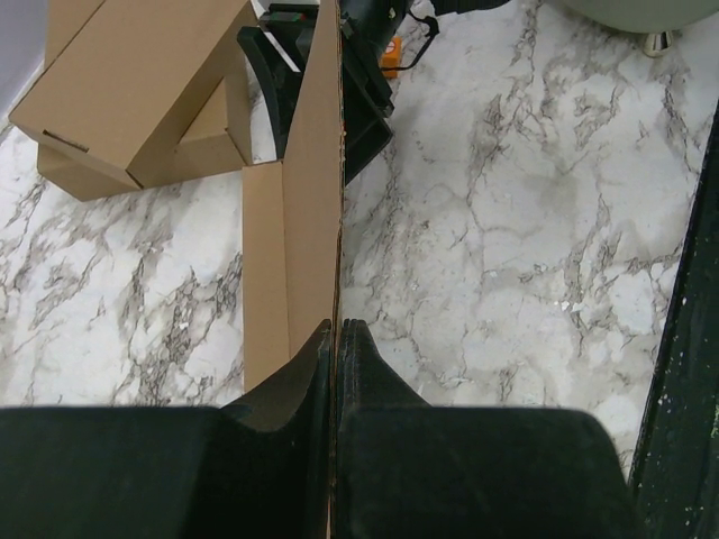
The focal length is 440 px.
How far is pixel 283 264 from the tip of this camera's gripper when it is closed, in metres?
0.138

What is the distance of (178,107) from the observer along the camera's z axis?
378 mm

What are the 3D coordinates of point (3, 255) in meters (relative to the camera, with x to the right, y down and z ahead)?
(-0.367, -0.020, 0.444)

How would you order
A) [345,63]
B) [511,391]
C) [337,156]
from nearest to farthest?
[337,156] < [345,63] < [511,391]

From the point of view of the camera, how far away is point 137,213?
448 millimetres

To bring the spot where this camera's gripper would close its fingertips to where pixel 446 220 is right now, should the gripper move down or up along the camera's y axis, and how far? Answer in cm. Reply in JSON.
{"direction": "up", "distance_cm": 7.1}

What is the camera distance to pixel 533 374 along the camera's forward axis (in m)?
0.374

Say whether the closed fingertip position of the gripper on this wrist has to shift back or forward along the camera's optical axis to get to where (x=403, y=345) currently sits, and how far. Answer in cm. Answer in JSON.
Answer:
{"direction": "forward", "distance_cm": 23.9}

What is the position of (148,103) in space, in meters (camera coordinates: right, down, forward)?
(-0.183, -0.147, 0.373)

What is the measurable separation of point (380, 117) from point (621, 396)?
299mm

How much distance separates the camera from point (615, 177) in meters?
0.424

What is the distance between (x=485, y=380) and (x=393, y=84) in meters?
0.321

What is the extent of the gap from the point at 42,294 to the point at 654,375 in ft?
1.863

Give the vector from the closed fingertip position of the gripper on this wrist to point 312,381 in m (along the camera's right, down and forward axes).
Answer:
(-0.003, 0.004, -0.057)

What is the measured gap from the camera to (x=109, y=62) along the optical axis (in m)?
0.390

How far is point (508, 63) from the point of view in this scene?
47.4 cm

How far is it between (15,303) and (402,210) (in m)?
0.391

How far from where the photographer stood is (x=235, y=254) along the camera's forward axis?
1.400ft

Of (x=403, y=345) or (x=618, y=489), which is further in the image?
(x=403, y=345)

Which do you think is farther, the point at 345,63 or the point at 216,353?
the point at 216,353

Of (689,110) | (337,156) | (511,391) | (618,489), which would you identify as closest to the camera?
(618,489)

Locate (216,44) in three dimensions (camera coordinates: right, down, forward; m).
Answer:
(-0.131, -0.206, 0.389)

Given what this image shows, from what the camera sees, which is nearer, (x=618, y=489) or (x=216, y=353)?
(x=618, y=489)

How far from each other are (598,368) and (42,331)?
509mm

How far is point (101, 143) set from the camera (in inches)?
14.27

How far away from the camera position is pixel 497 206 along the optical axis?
42.3cm

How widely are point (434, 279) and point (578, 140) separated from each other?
0.208 metres
